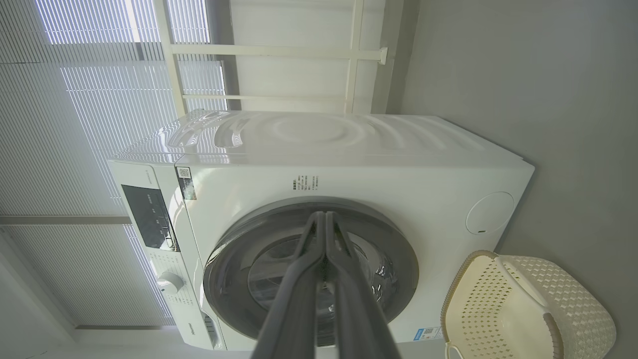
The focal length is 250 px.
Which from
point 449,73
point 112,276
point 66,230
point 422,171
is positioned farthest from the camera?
point 112,276

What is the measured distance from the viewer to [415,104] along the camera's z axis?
1.045 metres

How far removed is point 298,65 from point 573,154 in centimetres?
116.6

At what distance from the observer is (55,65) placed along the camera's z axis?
4.221 feet

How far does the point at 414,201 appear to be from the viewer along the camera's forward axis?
1.625 ft

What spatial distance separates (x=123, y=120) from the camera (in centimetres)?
145.7

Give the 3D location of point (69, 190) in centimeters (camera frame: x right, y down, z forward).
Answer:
(-173.7, -6.9, 162.9)

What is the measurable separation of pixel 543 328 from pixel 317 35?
4.470 feet

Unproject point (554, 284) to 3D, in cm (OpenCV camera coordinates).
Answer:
(39.9, 14.3, 39.7)

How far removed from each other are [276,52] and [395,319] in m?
1.251

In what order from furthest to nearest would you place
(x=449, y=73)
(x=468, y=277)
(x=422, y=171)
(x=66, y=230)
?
(x=66, y=230) → (x=449, y=73) → (x=468, y=277) → (x=422, y=171)

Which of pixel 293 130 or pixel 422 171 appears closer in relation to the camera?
pixel 422 171

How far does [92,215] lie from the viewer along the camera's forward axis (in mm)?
1748

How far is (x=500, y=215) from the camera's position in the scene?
52.7 cm

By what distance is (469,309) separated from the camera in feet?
1.909

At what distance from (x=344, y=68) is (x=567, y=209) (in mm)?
1129

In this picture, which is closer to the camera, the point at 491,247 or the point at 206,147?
the point at 206,147

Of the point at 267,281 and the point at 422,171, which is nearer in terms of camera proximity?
the point at 422,171

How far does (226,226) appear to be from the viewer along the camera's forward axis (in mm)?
498

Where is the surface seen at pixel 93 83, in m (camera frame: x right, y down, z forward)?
(-1.299, -0.675, 1.346)

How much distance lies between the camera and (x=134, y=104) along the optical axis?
1421mm

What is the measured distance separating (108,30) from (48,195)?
123.5cm

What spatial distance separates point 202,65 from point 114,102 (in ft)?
2.114
